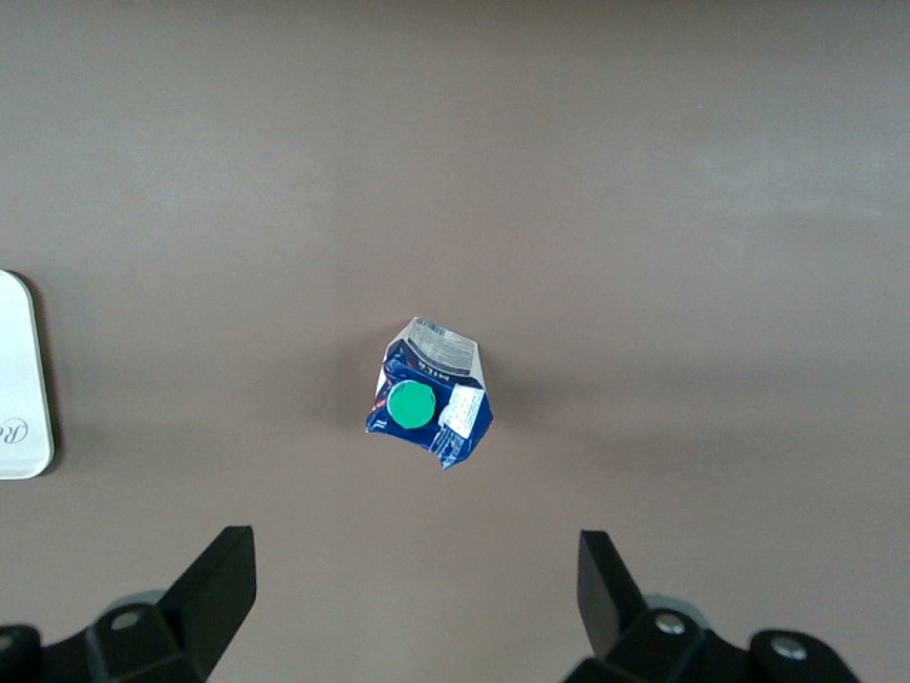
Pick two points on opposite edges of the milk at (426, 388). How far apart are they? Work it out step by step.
Real size ~ 8.6 cm
Edges: (383, 368), (491, 419)
Apparent size = sqrt((491 - 383)**2 + (419 - 368)**2) = 119 px
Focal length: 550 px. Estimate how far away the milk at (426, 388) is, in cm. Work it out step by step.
Distance from the camera = focal length * real size / apparent size = 550 * 8.6 / 119 = 39.7 cm
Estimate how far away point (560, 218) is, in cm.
55.0
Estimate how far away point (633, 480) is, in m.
0.596
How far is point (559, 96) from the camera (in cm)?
53.0
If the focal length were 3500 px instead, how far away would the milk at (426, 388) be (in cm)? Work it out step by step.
Distance from the camera = focal length * real size / apparent size = 3500 * 8.6 / 119 = 252.9 cm
